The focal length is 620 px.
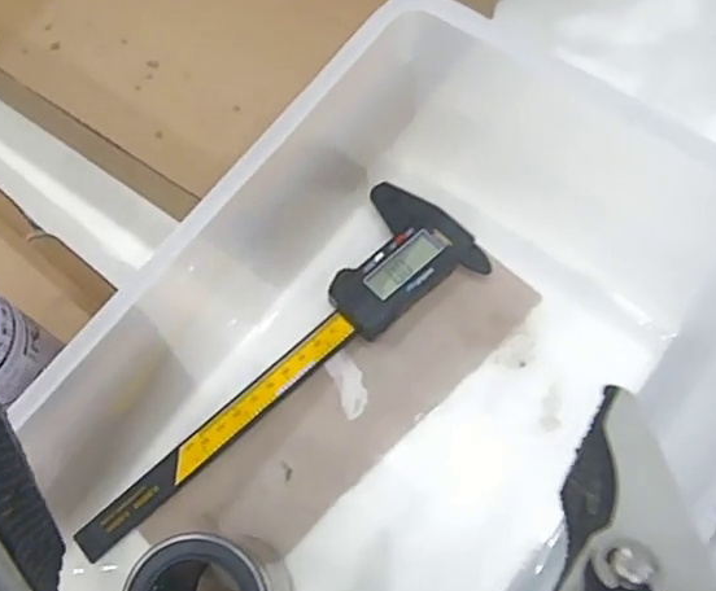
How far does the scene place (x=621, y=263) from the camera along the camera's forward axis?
0.30 meters

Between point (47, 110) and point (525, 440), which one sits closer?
point (525, 440)

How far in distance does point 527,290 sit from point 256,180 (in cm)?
15.1

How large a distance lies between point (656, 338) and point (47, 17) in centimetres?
40.2

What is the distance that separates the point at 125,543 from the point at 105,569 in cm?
1.4

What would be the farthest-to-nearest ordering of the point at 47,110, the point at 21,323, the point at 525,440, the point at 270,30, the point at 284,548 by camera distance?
1. the point at 270,30
2. the point at 47,110
3. the point at 525,440
4. the point at 284,548
5. the point at 21,323

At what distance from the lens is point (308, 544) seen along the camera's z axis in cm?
26.5

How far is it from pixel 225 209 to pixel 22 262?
6.32 inches

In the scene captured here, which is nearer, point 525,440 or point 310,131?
point 310,131

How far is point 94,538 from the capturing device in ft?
0.84

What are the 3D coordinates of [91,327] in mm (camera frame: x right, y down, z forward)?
(-92, 11, 208)

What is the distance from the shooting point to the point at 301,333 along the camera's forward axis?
1.004ft

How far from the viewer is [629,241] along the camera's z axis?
0.29 m

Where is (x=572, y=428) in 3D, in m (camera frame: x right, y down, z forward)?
(0.099, 0.061, 0.288)

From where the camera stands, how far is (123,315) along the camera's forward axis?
8.30 inches

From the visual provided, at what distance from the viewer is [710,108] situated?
362 mm

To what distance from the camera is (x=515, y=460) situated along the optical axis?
281mm

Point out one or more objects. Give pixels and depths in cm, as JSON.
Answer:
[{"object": "brown card", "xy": [435, 381], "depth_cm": 29.6}]
